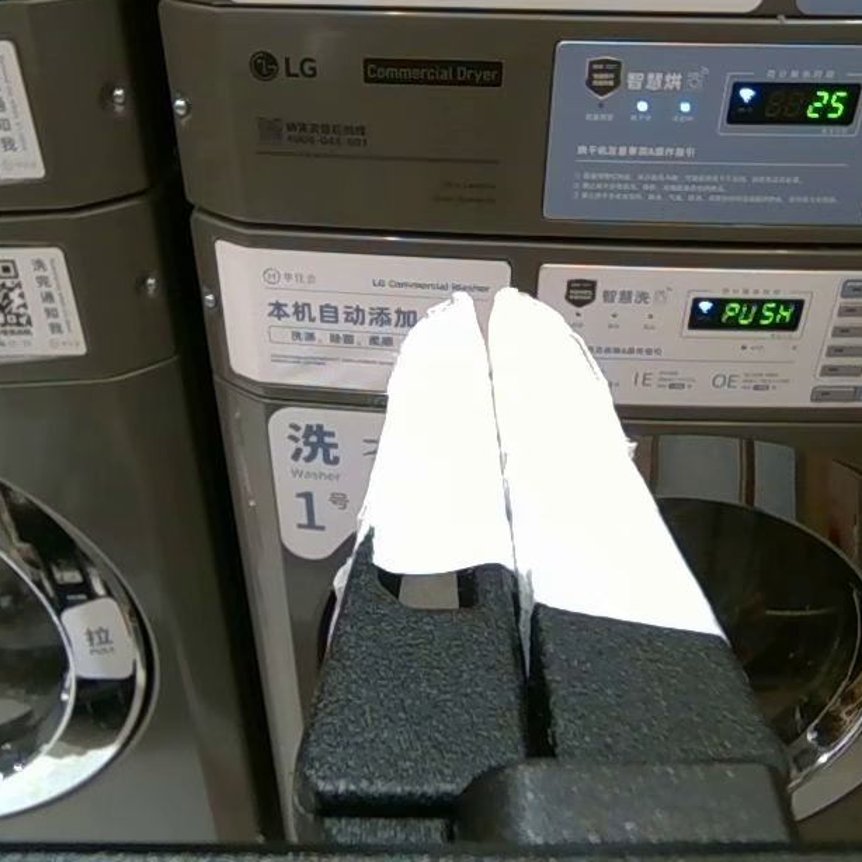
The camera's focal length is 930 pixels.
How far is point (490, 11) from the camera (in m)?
0.489
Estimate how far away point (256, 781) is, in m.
1.023
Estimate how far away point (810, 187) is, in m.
0.532
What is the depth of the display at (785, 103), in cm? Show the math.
Physical size: about 6.9 cm
Endpoints: (730, 102), (857, 105)
Apparent size = sqrt((857 - 730)^2 + (105 - 102)^2) = 127 px
Depth = focal length * physical size / apparent size = 930 * 6.9 / 127 = 50.5 cm
